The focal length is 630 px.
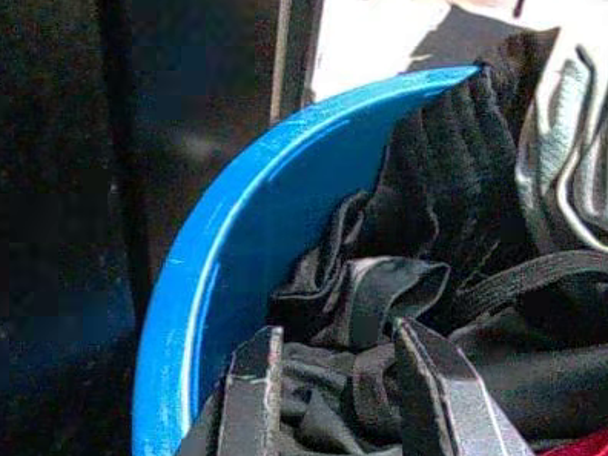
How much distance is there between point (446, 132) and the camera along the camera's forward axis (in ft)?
0.82

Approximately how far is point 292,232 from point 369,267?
0.03 metres

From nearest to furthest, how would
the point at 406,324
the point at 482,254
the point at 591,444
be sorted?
the point at 406,324 → the point at 591,444 → the point at 482,254

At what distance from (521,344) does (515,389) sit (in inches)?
0.83

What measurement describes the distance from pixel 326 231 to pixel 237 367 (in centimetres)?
16.8

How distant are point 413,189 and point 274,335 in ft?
0.50

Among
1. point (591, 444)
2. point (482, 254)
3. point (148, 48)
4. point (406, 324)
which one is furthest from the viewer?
point (482, 254)

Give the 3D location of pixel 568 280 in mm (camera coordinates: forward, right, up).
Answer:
(190, 78, -16)

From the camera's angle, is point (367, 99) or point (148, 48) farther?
point (367, 99)

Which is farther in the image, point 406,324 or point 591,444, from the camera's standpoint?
point 591,444

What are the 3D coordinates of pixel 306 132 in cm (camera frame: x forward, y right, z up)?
(22.9, 0.0, 3.4)

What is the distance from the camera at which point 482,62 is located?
0.857 feet

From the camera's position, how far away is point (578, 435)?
0.530 feet

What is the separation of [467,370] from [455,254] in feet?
0.52

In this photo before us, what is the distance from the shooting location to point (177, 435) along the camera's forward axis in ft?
0.43

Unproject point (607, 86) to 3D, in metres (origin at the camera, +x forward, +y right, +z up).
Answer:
(0.214, 0.098, 0.046)

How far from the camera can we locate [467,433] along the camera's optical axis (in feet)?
0.26

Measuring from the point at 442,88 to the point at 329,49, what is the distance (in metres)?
0.95

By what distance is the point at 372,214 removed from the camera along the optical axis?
262mm

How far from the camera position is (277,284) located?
0.25 meters

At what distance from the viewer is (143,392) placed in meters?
0.14

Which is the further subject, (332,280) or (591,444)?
(332,280)

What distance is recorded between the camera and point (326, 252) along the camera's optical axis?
0.831ft
